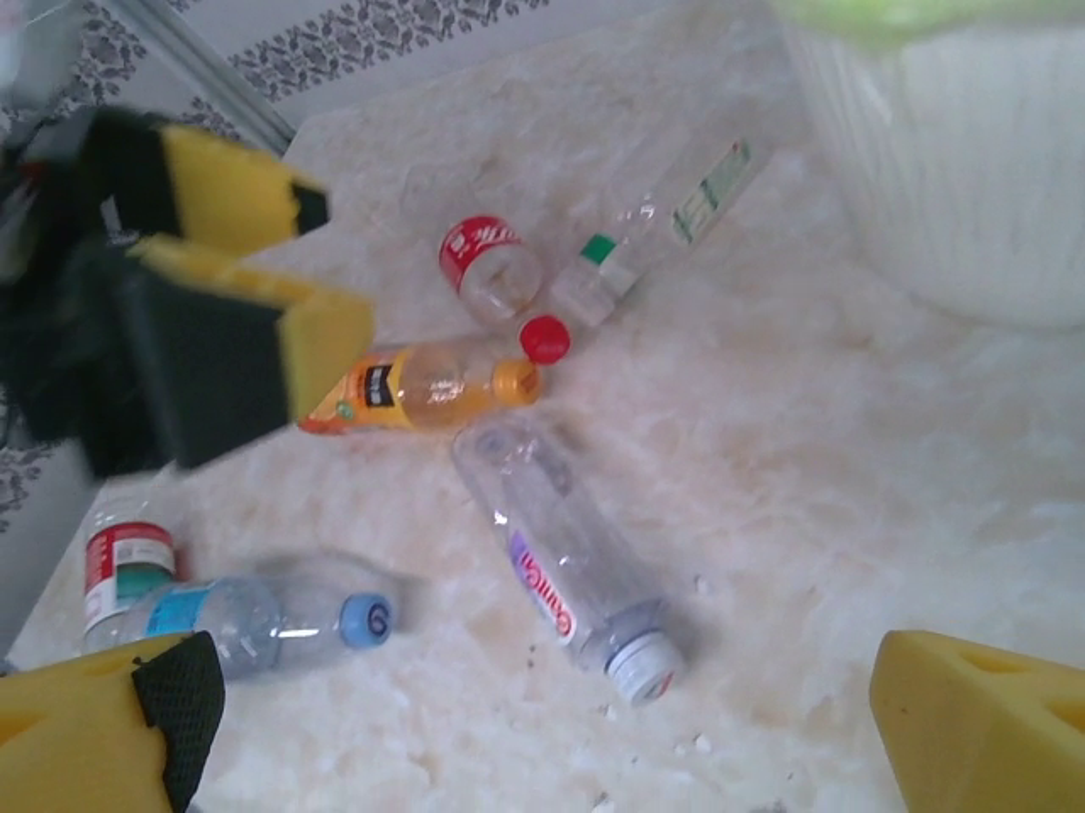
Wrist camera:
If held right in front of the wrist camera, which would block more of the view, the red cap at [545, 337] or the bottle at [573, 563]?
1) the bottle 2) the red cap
1) the bottle
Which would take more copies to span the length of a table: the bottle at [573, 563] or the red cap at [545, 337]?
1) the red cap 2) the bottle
1) the red cap
